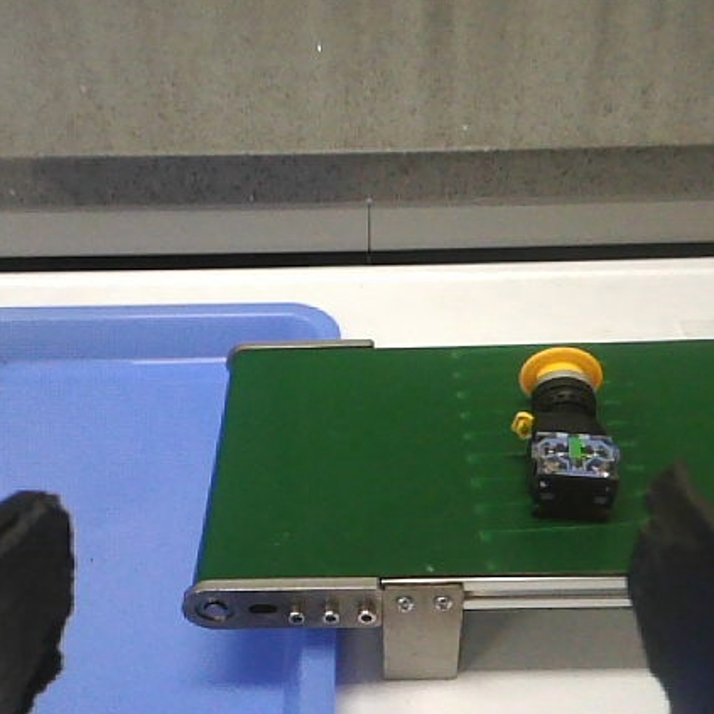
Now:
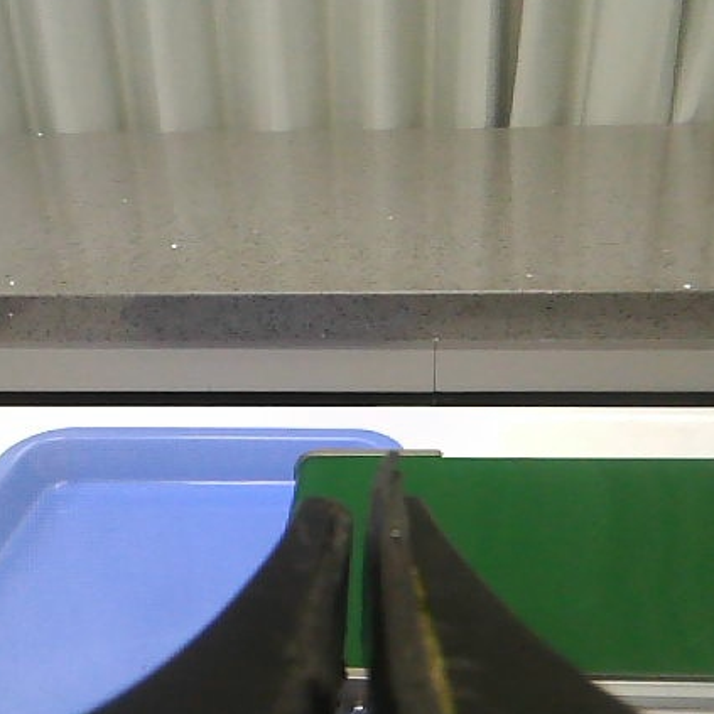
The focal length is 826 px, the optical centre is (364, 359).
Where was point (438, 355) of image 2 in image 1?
[371, 214]
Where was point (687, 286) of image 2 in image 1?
[625, 139]
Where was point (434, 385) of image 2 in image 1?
[369, 244]
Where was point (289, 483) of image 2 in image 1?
[224, 358]
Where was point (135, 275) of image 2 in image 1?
[44, 131]
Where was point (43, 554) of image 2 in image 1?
out of view
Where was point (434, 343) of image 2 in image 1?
[368, 203]
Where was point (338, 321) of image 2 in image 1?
[267, 182]
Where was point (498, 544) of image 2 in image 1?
[427, 440]
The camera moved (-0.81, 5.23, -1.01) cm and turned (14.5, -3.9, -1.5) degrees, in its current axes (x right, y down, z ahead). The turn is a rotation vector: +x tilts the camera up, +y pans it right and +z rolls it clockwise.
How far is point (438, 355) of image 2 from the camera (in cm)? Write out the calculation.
Same point in image 1: (371, 214)
Lens distortion: small
Without the rotation = (371, 214) rotated by (-14.5, 3.9, 1.5) degrees = (428, 426)
Disparity in y = 426 - 355 = 71 px
Pixels from centre = 426 - 359 = 67 px
Depth = (focal length × move down - pixels from centre × move ahead) / disparity = (826 × 5.23 - 67 × (-1.01)) / 71 = (4319.98 - (-67.67)) / 71 = 4387.65 / 71 = 61.8 cm
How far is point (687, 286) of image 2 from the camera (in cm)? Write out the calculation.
Same point in image 1: (625, 139)
Lens distortion: small
Without the rotation = (625, 139) rotated by (-14.5, 3.9, 1.5) degrees = (682, 358)
Disparity in y = 358 - 286 = 72 px
Pixels from centre = 358 - 359 = -1 px
Depth = (focal length × move down - pixels from centre × move ahead) / disparity = (826 × 5.23 - (-1) × (-1.01)) / 72 = (4319.98 - 1.01) / 72 = 4318.97 / 72 = 60.0 cm
